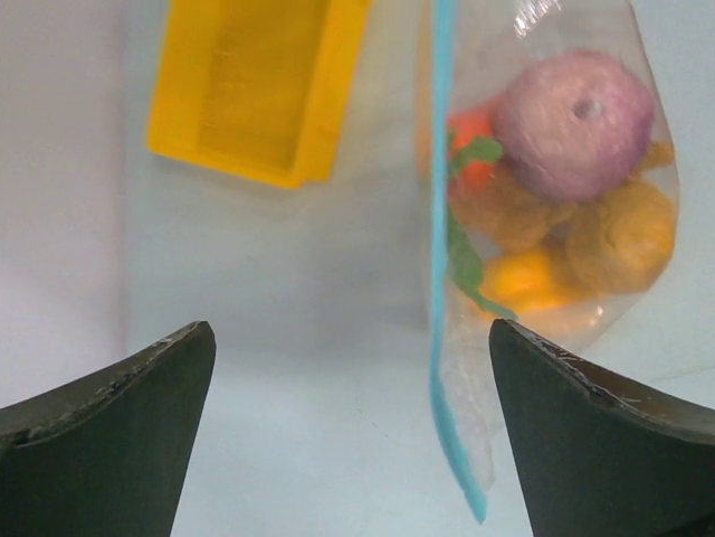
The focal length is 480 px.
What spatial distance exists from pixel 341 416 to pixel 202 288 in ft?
0.80

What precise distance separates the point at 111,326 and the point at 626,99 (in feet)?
2.23

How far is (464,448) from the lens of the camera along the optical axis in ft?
1.33

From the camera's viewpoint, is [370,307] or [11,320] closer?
[370,307]

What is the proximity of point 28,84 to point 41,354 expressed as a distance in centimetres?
34.4

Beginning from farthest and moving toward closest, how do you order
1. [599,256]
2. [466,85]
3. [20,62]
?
[20,62] > [466,85] > [599,256]

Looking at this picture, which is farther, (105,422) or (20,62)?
(20,62)

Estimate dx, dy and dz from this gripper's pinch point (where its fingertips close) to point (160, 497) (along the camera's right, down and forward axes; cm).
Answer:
(-4.3, 3.3, -4.0)

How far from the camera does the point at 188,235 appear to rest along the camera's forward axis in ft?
2.01

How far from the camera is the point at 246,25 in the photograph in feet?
1.81

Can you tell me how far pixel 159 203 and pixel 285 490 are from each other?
15.81 inches

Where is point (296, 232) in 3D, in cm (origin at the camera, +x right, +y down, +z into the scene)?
(-6.5, -3.9, 51.2)

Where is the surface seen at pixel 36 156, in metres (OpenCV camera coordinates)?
(-0.412, -0.144, 0.609)

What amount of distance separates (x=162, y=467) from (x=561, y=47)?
0.39 metres

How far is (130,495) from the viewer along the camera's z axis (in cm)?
9.4

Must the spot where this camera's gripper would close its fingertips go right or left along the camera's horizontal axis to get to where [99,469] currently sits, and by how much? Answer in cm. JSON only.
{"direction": "left", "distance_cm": 4.3}

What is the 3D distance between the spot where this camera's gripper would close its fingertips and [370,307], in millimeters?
311

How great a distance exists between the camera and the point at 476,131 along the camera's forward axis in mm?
266

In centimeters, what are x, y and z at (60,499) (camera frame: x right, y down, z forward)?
(-4.5, 3.5, 7.2)

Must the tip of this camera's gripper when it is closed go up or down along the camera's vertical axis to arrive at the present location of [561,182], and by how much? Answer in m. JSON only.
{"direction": "up", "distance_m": 0.062}

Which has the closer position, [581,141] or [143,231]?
[581,141]

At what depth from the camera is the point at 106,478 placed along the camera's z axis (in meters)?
0.09

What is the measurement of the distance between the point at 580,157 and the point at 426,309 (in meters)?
0.22

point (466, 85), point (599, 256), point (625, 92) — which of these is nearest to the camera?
point (625, 92)

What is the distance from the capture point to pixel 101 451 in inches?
3.29

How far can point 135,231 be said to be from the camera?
2.224 ft

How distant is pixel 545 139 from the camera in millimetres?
236
